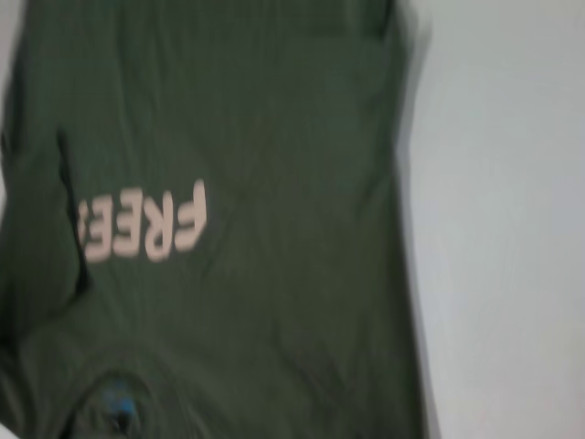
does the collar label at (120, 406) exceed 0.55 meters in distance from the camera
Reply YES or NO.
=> NO.
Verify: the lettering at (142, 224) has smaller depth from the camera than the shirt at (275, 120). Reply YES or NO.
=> NO.
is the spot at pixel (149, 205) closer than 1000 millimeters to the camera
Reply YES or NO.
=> YES.
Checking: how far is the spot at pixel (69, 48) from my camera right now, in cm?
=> About 56.6 centimeters.
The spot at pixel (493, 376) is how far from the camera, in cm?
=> About 25.4 centimeters.
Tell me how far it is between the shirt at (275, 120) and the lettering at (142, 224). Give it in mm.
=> About 149 millimeters.
